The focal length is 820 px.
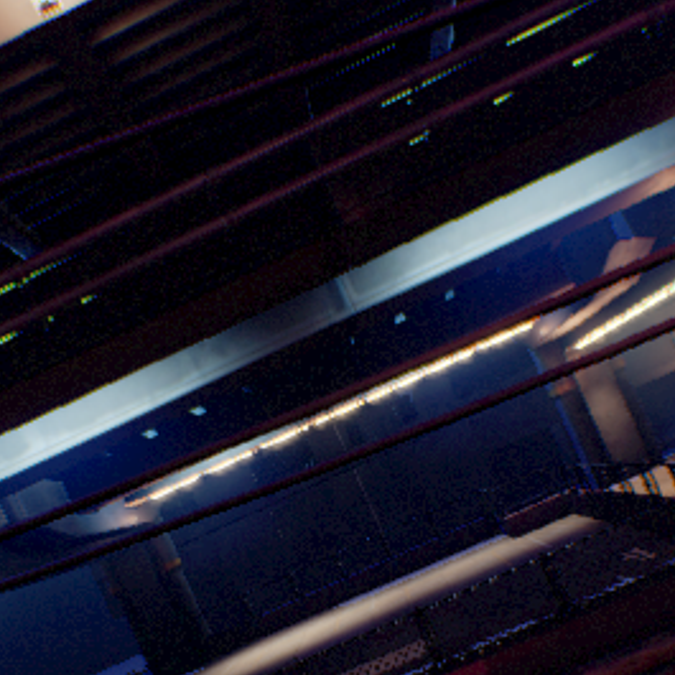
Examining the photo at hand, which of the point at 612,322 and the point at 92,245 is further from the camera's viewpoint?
the point at 612,322

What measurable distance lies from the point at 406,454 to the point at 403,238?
38.3 meters

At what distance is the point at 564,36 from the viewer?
34.5ft

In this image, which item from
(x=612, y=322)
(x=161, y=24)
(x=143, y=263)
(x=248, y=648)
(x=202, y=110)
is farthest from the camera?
(x=248, y=648)

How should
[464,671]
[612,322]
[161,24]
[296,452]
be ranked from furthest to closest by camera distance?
[296,452] > [612,322] > [464,671] > [161,24]

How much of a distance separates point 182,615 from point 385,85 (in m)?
30.6

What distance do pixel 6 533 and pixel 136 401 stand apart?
521 inches

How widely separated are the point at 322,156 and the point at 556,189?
681 cm

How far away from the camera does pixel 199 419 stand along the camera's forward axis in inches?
1050

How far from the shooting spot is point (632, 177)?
15786 millimetres

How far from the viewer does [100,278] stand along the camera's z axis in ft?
32.6

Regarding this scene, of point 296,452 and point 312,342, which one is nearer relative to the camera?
point 312,342

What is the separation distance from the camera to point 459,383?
48.2 meters

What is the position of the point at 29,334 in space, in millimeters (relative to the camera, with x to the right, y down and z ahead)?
(-3816, 47, 10255)

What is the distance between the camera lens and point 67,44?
7.45 meters

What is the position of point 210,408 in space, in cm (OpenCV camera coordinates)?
(-418, 249, 2671)

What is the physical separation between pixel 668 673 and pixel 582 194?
8787 mm

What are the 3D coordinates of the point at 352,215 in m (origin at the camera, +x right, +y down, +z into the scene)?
(0.17, -1.34, 10.30)

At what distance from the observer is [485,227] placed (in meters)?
15.8

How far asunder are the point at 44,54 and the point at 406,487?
142 feet

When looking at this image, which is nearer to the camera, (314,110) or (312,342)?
(314,110)

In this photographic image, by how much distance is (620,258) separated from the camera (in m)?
23.6

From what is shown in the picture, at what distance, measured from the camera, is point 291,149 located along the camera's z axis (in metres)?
10.2
